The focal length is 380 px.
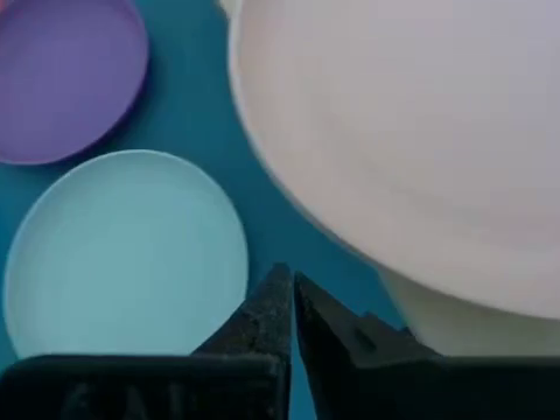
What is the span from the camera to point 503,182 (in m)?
0.166

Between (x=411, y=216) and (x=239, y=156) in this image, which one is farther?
(x=239, y=156)

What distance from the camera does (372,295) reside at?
11.39 inches

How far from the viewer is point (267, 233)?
0.307 metres

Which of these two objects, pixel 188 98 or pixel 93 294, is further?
pixel 188 98

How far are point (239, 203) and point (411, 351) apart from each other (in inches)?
10.26

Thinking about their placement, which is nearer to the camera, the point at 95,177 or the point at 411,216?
the point at 411,216

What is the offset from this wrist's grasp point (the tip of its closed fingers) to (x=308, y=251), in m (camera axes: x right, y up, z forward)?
(0.020, -0.013, 0.192)

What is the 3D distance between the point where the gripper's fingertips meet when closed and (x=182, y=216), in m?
0.216

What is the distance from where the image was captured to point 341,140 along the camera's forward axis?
0.178 meters

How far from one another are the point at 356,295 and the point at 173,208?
6.39 inches

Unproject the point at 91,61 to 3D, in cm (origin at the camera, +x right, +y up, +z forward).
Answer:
(-18.4, 14.5, 35.3)

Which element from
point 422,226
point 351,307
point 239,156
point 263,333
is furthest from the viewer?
point 239,156

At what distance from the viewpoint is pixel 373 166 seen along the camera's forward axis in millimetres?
174

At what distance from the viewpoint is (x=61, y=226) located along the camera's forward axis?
309 millimetres

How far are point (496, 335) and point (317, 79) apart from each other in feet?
0.699

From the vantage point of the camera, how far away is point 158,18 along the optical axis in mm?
372

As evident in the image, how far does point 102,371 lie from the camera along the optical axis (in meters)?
0.034

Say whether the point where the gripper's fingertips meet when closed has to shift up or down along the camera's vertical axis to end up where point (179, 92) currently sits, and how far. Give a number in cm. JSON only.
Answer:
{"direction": "up", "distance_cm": 12.9}

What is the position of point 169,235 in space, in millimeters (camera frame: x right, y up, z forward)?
(-92, -21, 306)

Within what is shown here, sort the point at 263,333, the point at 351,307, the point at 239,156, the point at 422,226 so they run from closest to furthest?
the point at 263,333 → the point at 422,226 → the point at 351,307 → the point at 239,156

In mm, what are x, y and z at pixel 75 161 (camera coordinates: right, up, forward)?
(-188, 45, 332)

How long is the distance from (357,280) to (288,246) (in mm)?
58

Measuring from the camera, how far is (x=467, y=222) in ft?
0.533

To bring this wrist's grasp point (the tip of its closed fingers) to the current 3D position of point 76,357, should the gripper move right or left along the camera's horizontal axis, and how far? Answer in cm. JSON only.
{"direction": "left", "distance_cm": 2.1}

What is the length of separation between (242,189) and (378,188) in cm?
16.7

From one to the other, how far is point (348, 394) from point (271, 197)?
0.846 feet
